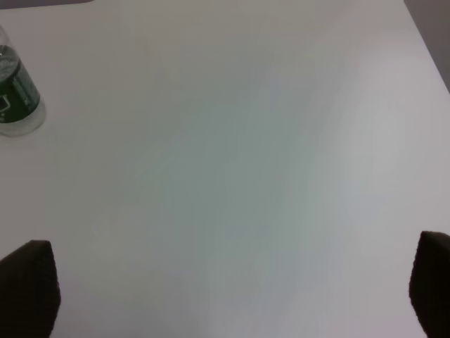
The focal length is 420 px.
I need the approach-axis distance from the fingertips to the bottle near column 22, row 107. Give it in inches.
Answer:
10.2 in.
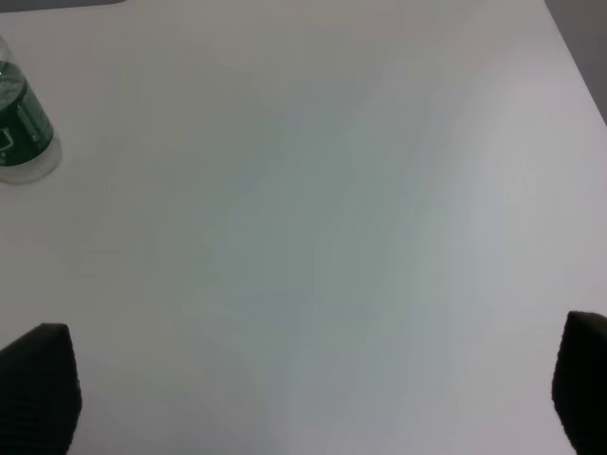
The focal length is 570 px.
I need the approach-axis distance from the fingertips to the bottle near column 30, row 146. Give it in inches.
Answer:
10.2 in.
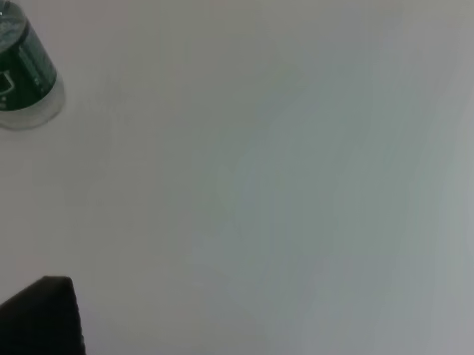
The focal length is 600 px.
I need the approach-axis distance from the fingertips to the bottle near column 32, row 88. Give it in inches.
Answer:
10.2 in.
